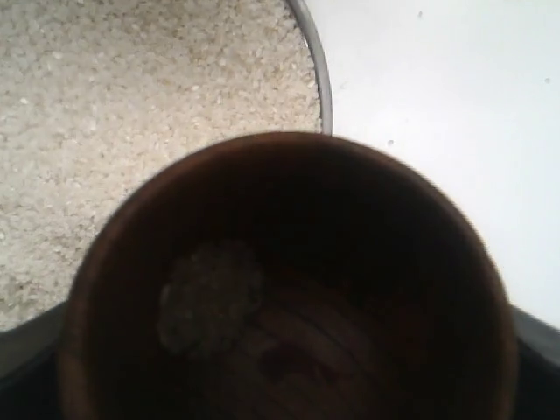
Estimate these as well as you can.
Q1. How much more distant from the viewpoint is point x=410, y=157 than point x=315, y=91 in centimeters? Format: JSON
A1. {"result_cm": 7.3}

Q2. Of point x=391, y=113 and point x=113, y=118, which one is farther from the camera? Format: JSON
A2. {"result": "point x=391, y=113"}

Q3. Along the viewing direction, how far away is point x=131, y=52 in centimeters? Format: JSON
A3. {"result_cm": 19.0}

Q4. Depth-wise, which is further back, point x=106, y=108 or point x=432, y=61? Format: JSON
A4. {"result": "point x=432, y=61"}

Q5. How far are point x=113, y=118 and point x=410, y=157 from each other in centimeters? Format: JSON
A5. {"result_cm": 19.1}

